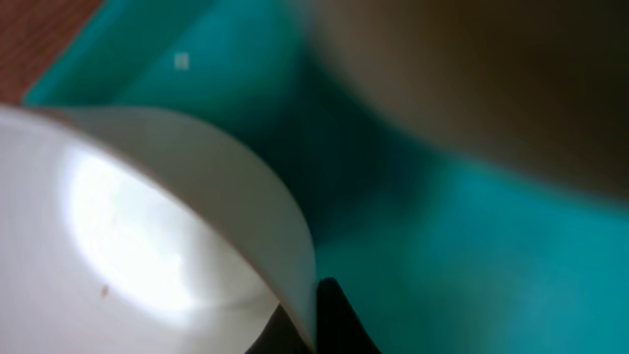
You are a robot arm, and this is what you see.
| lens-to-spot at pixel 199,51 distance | 10.8 centimetres |
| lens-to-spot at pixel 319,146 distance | 10.7 centimetres |
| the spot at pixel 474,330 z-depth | 11.2 centimetres |
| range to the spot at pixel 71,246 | 11.9 centimetres |
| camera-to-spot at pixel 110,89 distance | 12.0 centimetres |
